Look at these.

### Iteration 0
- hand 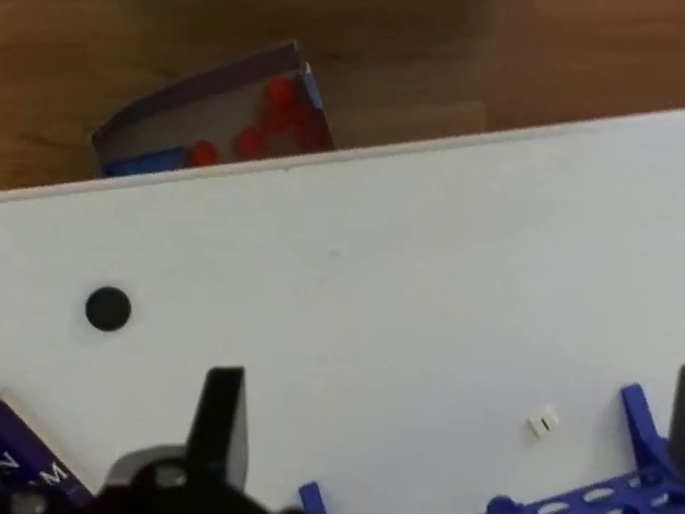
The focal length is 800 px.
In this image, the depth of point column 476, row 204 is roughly 59.0cm.
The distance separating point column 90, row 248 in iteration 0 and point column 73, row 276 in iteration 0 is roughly 2.4cm.

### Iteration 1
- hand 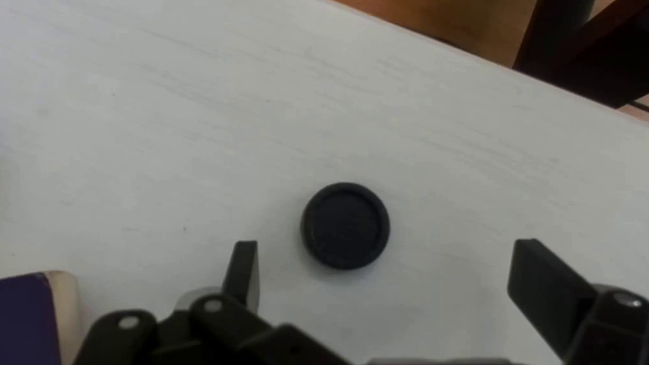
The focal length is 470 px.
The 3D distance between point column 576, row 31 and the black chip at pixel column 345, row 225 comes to 53.8cm.
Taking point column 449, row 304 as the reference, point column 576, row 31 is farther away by 40.7cm.

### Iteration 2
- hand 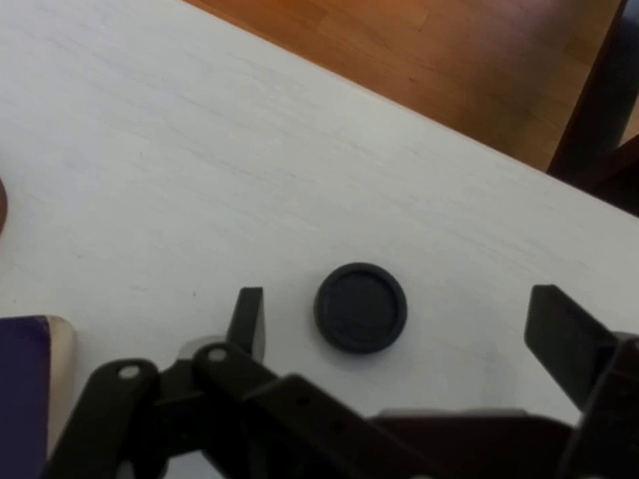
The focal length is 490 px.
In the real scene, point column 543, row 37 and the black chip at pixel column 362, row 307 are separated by 117.2cm, point to point.
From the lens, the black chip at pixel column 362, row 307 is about 16.8cm away.

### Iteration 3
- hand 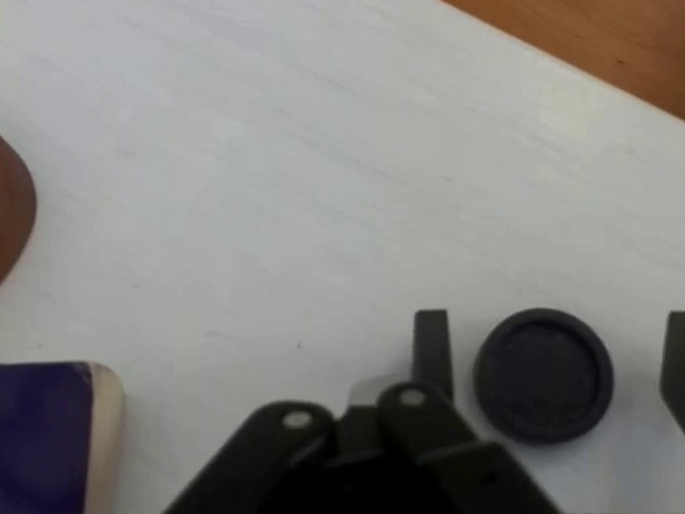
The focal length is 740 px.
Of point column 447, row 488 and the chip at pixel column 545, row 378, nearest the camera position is point column 447, row 488.
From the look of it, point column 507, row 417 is 16.0cm from the camera.

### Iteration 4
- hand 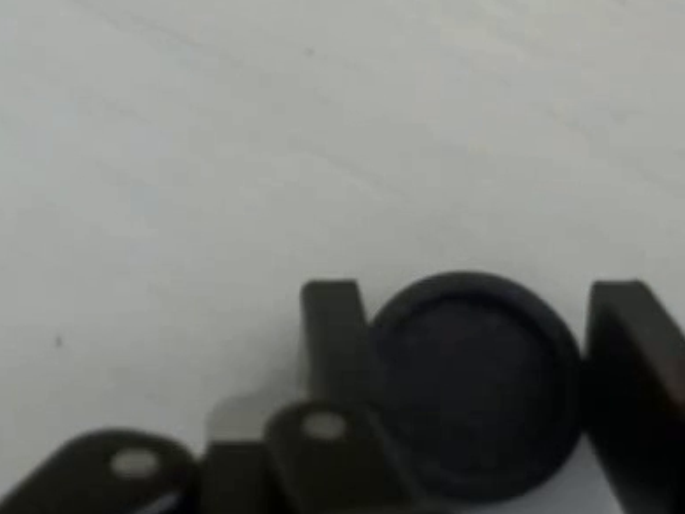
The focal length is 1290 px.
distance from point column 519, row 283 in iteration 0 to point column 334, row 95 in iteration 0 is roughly 65.8cm

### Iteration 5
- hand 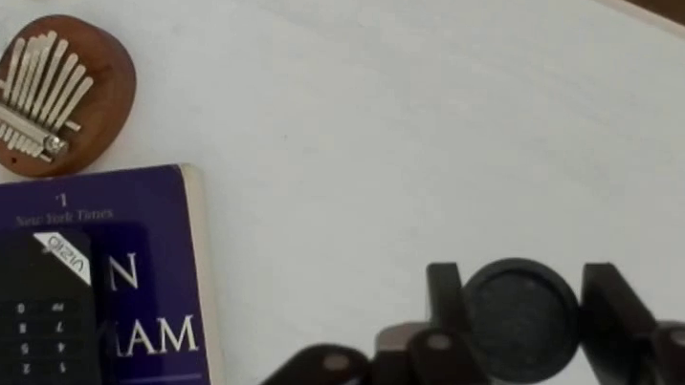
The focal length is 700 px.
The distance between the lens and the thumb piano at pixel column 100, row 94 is 29.8cm.
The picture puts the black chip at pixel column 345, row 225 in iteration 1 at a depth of 16.8cm.
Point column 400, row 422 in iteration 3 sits 11.6cm from the camera.
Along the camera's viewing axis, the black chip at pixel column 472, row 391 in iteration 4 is 17.3cm out.
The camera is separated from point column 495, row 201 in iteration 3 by 18.5cm.
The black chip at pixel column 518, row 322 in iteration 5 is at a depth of 16.7cm.
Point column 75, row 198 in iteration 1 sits 16.1cm from the camera.
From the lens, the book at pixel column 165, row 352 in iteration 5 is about 28.4cm away.
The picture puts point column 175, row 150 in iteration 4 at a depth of 18.4cm.
